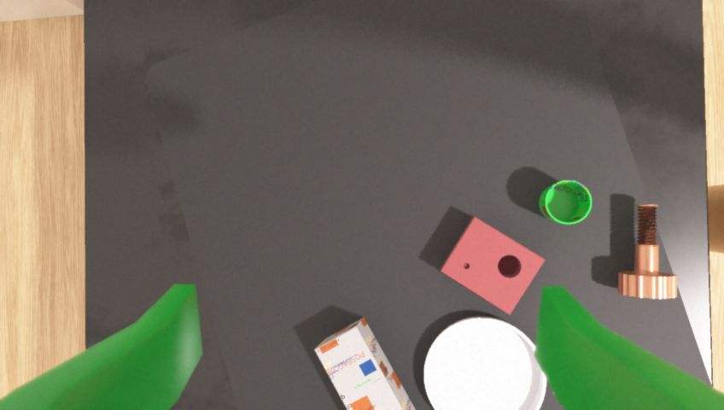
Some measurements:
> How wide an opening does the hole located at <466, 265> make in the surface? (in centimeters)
Approx. 0.5 centimetres
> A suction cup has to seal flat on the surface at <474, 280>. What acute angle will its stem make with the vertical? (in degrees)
Approx. 0°
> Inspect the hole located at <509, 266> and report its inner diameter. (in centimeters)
Approx. 1.7 centimetres
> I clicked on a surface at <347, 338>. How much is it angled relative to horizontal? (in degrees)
Approx. 1°
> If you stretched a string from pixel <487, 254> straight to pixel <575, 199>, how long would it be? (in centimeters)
Approx. 8.3 centimetres
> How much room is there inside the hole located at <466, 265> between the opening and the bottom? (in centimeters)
Approx. 0.3 centimetres
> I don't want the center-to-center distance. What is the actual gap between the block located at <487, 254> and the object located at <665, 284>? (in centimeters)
Approx. 5.5 centimetres
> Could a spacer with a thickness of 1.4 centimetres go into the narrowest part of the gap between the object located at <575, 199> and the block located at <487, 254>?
Yes
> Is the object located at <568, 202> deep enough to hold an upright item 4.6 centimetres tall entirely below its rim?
No
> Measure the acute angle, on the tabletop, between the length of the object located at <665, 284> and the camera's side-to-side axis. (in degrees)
Approx. 89°
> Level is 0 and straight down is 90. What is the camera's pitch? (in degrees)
Approx. 80°
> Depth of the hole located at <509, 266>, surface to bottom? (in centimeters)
Approx. 2.1 centimetres
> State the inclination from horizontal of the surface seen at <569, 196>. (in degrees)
Approx. 0°
